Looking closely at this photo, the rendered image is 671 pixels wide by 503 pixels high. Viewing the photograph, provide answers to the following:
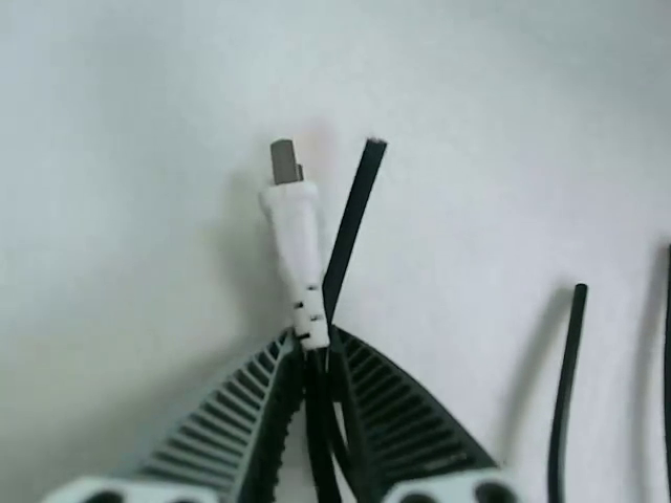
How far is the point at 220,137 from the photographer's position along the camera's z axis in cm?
14.7

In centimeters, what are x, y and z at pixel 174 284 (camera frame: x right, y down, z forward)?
(-4.4, 1.1, 14.0)

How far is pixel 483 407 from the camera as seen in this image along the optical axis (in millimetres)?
144

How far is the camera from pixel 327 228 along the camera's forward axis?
0.483 feet

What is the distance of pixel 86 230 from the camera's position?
0.460 feet

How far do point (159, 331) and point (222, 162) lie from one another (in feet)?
0.17

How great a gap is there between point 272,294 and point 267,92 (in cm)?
6.4

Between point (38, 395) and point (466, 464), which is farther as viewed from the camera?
point (38, 395)

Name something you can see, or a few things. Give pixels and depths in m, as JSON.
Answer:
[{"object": "white plug", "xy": [294, 225], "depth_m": 0.125}]

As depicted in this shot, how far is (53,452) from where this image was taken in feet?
0.43

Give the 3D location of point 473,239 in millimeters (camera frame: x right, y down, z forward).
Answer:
(47, -2, 152)

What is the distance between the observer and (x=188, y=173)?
14.5cm

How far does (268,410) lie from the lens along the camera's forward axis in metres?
0.10

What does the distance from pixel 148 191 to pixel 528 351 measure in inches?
4.98

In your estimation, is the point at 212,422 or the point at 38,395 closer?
the point at 212,422

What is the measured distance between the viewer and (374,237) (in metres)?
0.15

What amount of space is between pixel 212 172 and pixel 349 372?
75 millimetres
